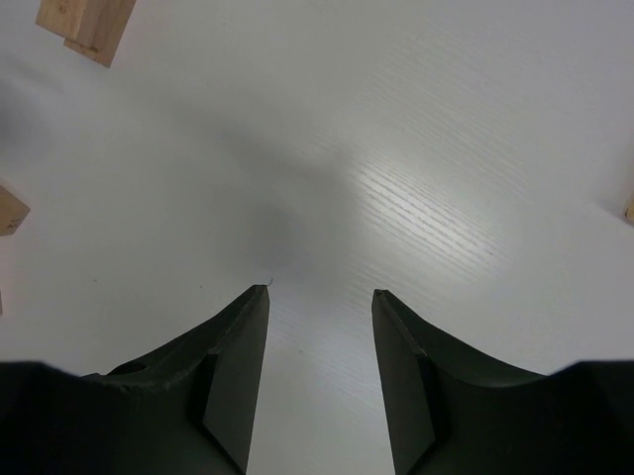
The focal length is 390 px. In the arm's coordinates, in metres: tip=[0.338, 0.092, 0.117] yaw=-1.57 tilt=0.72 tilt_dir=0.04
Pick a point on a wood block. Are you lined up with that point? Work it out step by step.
Wood block: at (69, 19)
Where the gripper would land if lowered straight down: (325, 247)
Gap right in the image ≈ -0.143 m
Gap up in the image ≈ 0.139 m
Image right, in the arm's axes = (cos(yaw), sin(yaw)) = (cos(-1.57), sin(-1.57)) = (0.001, -1.000)
Image up, in the arm's axes = (-sin(yaw), cos(yaw)) = (1.000, 0.001)
Move = gap right * image right + gap up * image up = -0.143 * (0.001, -1.000) + 0.139 * (1.000, 0.001) = (0.139, 0.143) m
New position = tip + move = (0.338, 0.092) + (0.139, 0.143) = (0.477, 0.235) m
Length of the move = sqrt(0.139^2 + 0.143^2) = 0.199 m
Lined up (within 0.02 m)? 0.199 >= 0.02, so no
